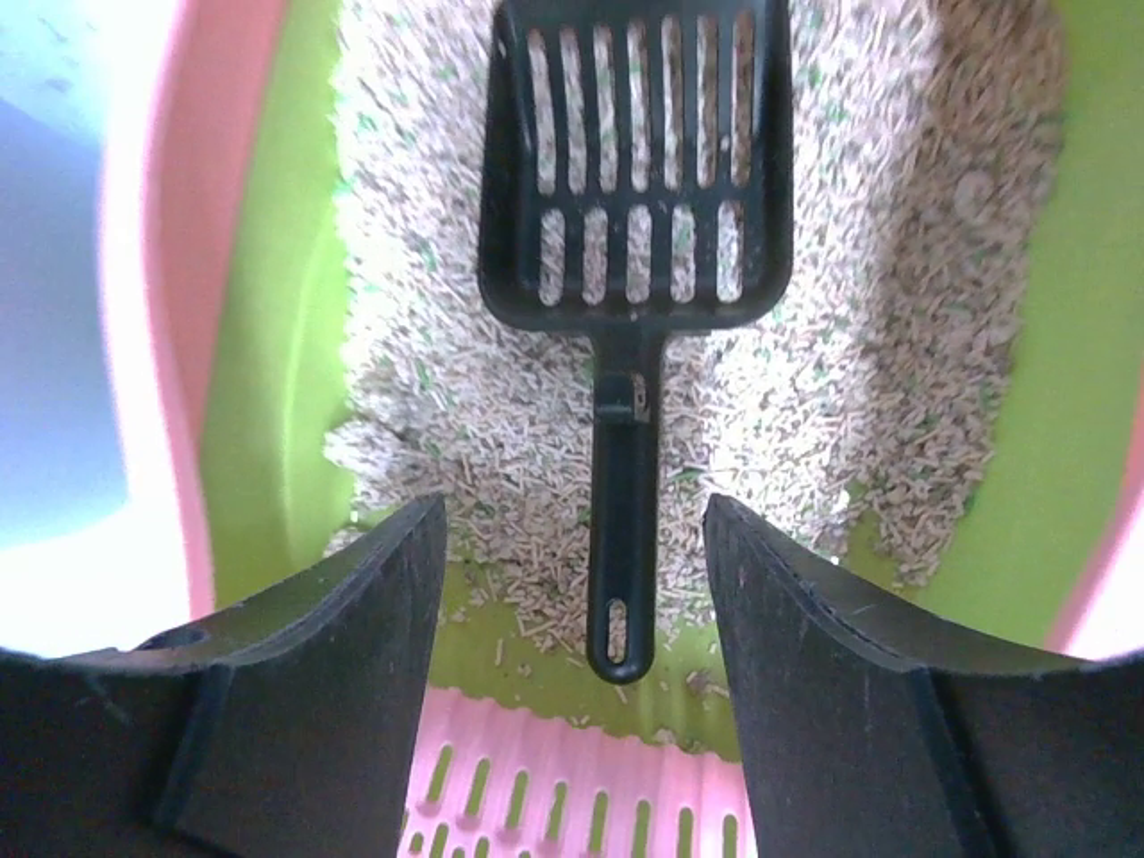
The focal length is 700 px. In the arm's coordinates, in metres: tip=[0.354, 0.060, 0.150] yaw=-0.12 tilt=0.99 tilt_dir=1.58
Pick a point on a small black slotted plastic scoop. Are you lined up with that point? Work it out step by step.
Small black slotted plastic scoop: at (637, 120)
Spot straight below the gripper: (625, 507)
Offset right in the image ≈ 0.004 m
Offset up in the image ≈ 0.132 m
Image right, in the arm's axes = (cos(yaw), sin(yaw)) = (cos(-0.12), sin(-0.12)) = (0.993, -0.120)
Image up, in the arm's axes = (-sin(yaw), cos(yaw)) = (0.120, 0.993)
Move = offset right * image right + offset up * image up = 0.004 * (0.993, -0.120) + 0.132 * (0.120, 0.993) = (0.020, 0.131) m
New position = tip + move = (0.354, 0.060) + (0.020, 0.131) = (0.374, 0.191) m
Length of the move = sqrt(0.020^2 + 0.131^2) = 0.133 m
Lined up (within 0.02 m)? 0.133 >= 0.02, so no
